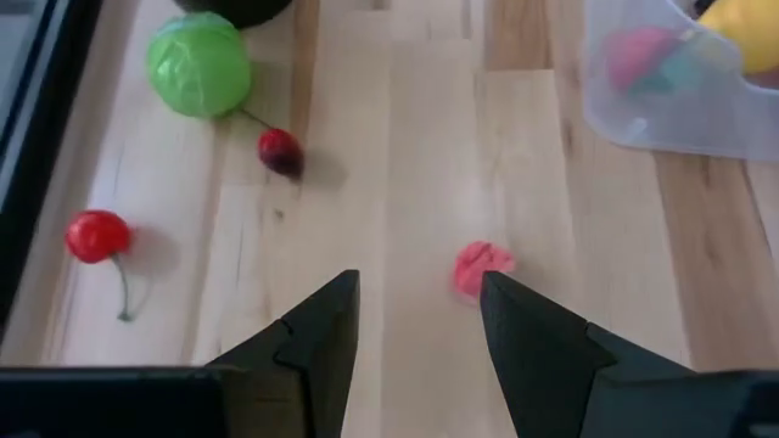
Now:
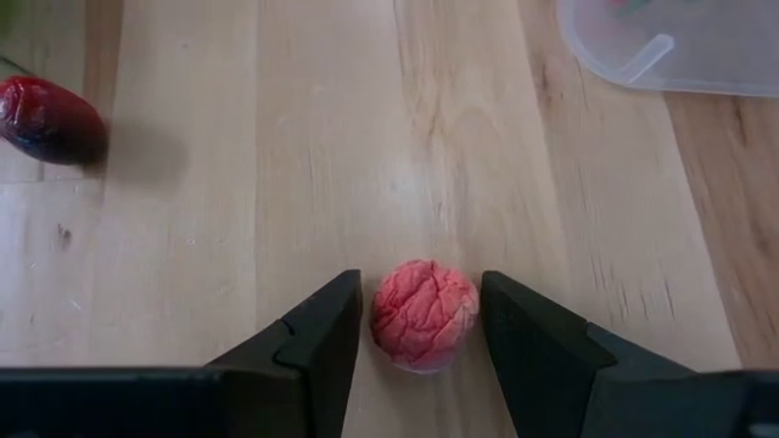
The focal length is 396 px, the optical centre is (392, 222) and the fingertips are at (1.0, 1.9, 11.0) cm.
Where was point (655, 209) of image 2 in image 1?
[638, 226]
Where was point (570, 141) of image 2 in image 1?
[583, 178]
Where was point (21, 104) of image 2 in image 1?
[270, 145]
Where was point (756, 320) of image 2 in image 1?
[701, 304]
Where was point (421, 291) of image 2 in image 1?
[482, 256]
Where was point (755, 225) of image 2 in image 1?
[708, 241]
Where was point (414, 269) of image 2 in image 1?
[478, 246]
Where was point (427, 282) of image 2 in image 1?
[486, 253]
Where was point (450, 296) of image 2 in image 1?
[499, 261]
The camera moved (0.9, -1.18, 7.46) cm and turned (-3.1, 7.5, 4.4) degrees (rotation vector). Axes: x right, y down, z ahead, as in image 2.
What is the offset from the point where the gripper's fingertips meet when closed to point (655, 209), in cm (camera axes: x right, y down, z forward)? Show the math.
Same point in image 1: (638, 226)
Lens distortion: small
Without the rotation = (638, 226) rotated by (3.1, -7.5, -4.4) degrees = (570, 189)
Shift in x = 570 - 655 = -85 px
Pixels from centre = 570 - 392 = 178 px
Depth = (focal length × move right - pixels from centre × move ahead) / shift = (396 × 0.9 - 178 × 7.46) / (-85) = (356.4 - 1327.88) / (-85) = -971.48 / (-85) = 11.4 cm
Right of the camera = (x - centre x) × depth / focal length = (655 - 392) × 11.4 / 396 = 7.6 cm
Down from the camera = (y - centre y) × depth / focal length = (209 - 222) × 11.4 / 396 = -0.4 cm
From the fingertips = (right, down, depth) - fingertips = (7.6, -0.4, 11.4) - (1.0, 1.9, 11.0) = (6.6, -2.3, 0.4) cm
If I closed now, would that point be between the fingertips? no
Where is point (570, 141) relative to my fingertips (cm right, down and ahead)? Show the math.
Same point in image 1: (583, 178)
Lens distortion: small
Without the rotation = (583, 178) rotated by (3.1, -7.5, -4.4) degrees = (519, 147)
Shift in x = 519 - 570 = -51 px
Pixels from centre = 519 - 392 = 127 px
Depth = (focal length × move right - pixels from centre × move ahead) / shift = (396 × 0.9 - 127 × 7.46) / (-51) = (356.4 - 947.42) / (-51) = -591.02 / (-51) = 11.6 cm
Right of the camera = (x - centre x) × depth / focal length = (570 - 392) × 11.6 / 396 = 5.2 cm
Down from the camera = (y - centre y) × depth / focal length = (141 - 222) × 11.6 / 396 = -2.4 cm
From the fingertips = (right, down, depth) - fingertips = (5.2, -2.4, 11.6) - (1.0, 1.9, 11.0) = (4.2, -4.3, 0.6) cm
If I closed now, would that point be between the fingertips? no
